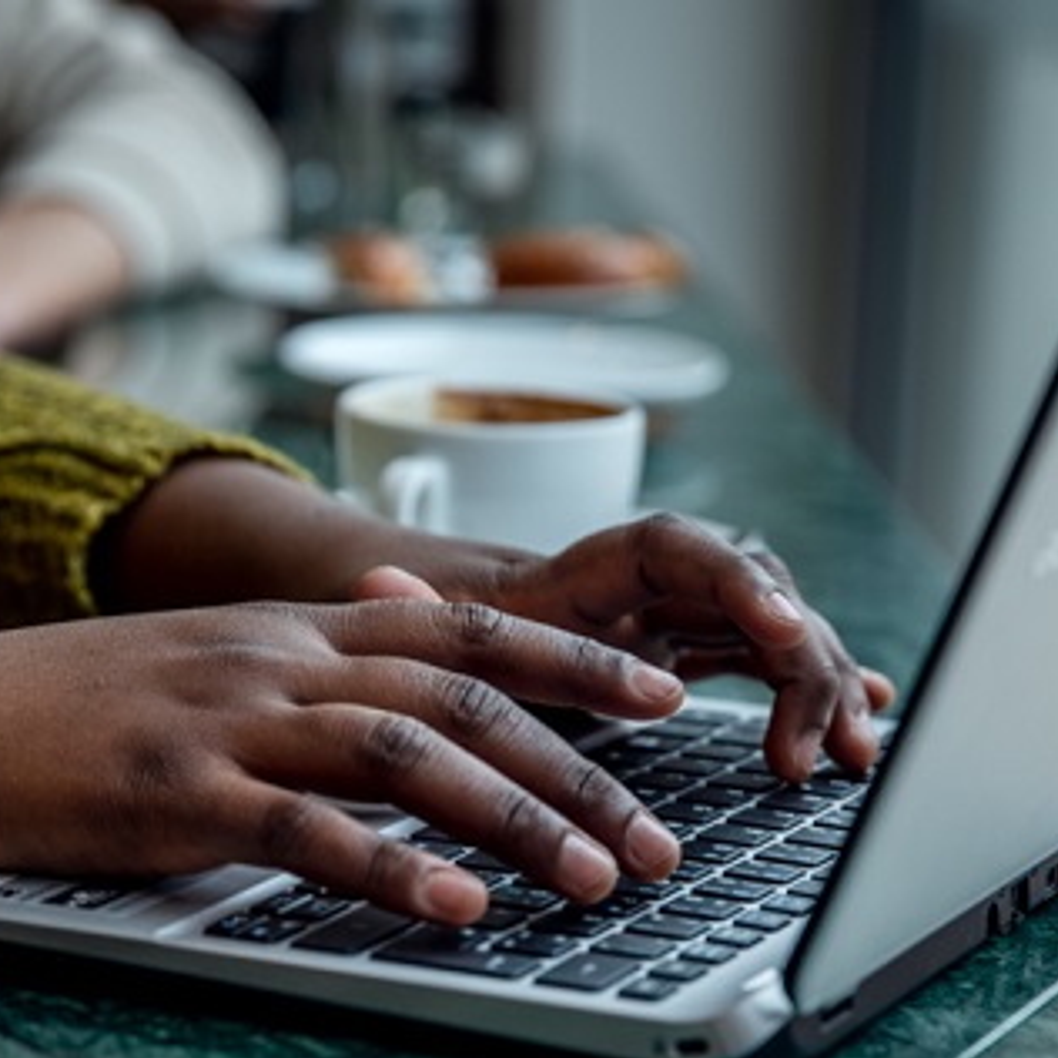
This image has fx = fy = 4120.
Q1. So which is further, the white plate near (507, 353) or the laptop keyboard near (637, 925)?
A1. the white plate

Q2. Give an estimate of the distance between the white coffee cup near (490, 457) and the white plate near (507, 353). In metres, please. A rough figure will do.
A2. 0.36m

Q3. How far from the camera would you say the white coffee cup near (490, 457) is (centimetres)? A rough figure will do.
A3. 127cm

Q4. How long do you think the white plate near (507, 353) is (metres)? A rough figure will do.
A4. 0.18m

